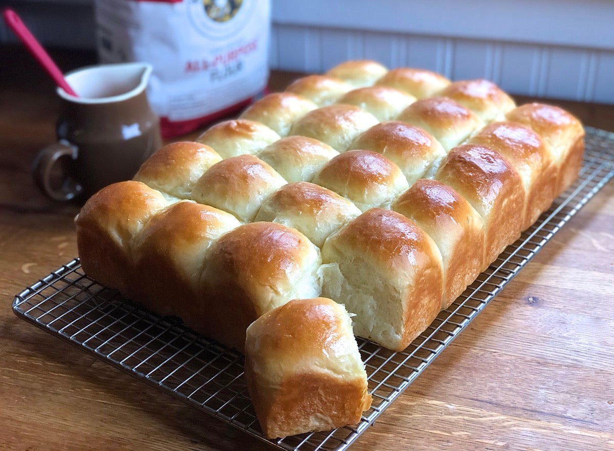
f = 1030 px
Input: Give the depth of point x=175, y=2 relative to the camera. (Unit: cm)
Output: ~77.6 cm.
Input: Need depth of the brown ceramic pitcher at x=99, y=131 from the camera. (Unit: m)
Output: ~0.709 m.
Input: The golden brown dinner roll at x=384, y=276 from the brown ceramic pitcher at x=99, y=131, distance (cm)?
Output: ~26.2 cm.
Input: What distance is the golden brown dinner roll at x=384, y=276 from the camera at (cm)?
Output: ~54.7 cm.
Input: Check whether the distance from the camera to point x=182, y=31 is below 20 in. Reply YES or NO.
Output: NO.
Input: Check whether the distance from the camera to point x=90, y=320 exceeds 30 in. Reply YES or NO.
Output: NO.
